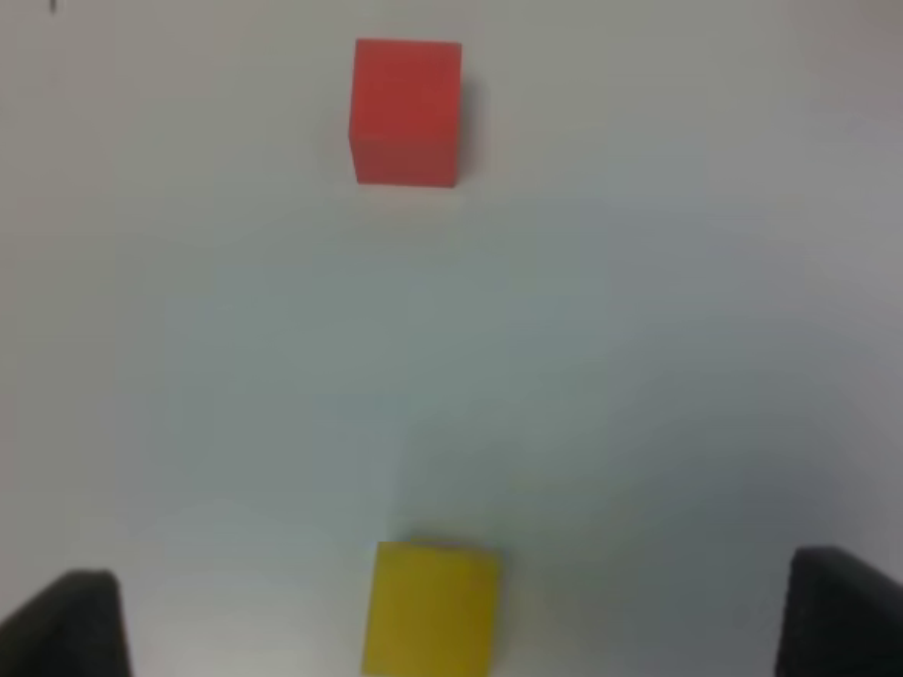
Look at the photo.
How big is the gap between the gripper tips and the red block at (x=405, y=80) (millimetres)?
Looks like 275 millimetres.
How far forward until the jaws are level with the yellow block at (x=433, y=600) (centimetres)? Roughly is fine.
Around 15 centimetres to go.
